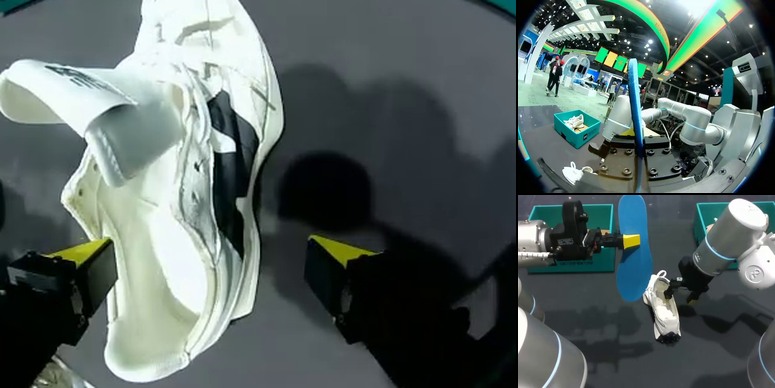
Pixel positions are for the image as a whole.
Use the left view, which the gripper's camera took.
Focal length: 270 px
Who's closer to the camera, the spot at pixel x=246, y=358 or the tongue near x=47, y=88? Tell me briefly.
Should be the tongue near x=47, y=88.
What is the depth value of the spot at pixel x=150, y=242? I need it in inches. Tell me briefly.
Depth: 6.4 inches.
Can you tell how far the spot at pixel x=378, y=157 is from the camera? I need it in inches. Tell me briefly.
About 7.6 inches.
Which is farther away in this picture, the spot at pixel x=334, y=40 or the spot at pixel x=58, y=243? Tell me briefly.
The spot at pixel x=58, y=243.
